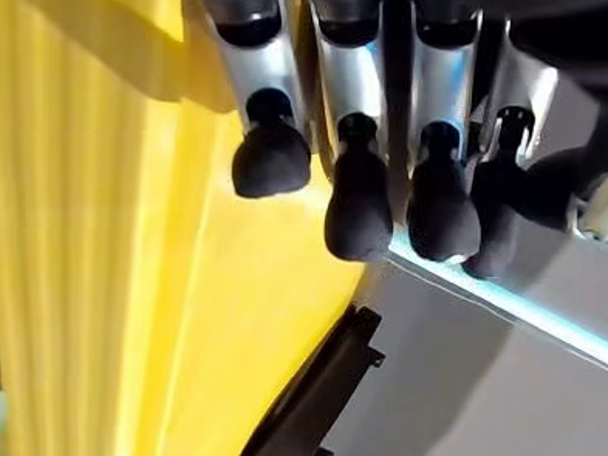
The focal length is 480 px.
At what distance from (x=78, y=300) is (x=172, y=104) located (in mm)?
68

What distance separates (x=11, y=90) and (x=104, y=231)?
3.6cm

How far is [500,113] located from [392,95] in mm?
26

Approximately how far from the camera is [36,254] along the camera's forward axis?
14.6cm

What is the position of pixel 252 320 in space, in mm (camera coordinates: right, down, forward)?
(-21, 40, 216)

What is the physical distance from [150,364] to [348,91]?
0.366ft

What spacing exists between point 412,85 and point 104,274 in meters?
0.09

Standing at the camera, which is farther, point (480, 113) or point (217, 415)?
point (217, 415)

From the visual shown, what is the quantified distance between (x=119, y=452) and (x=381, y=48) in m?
0.17

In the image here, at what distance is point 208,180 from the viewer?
0.426ft

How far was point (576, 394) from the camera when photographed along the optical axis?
2.421 ft

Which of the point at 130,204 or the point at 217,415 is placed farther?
the point at 217,415

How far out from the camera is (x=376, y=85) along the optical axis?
10.5cm

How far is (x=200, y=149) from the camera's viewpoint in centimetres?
12.4

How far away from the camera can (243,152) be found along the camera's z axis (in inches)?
4.09

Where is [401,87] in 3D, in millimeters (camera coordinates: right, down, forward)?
(23, -33, 111)

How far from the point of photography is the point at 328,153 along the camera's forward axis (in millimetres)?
133

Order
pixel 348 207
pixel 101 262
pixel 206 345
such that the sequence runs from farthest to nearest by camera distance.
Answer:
pixel 206 345 > pixel 101 262 > pixel 348 207

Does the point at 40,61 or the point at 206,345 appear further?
the point at 206,345

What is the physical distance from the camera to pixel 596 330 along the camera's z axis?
2.278 feet

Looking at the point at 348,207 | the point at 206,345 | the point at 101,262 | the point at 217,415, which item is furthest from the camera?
the point at 217,415

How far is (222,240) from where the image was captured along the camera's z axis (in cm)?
15.2

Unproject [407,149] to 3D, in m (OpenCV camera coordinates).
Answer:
(0.026, -0.020, 0.119)
